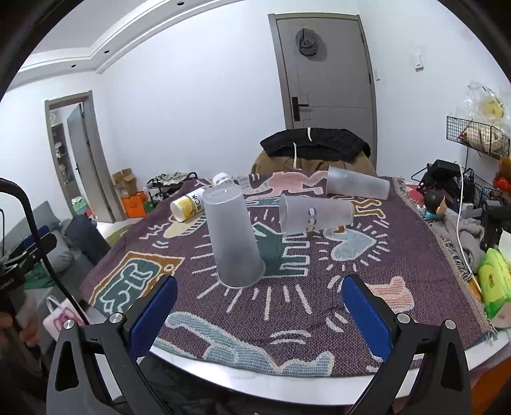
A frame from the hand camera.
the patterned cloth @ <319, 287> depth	27.9 centimeters.
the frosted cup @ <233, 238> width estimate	6.6 centimeters.
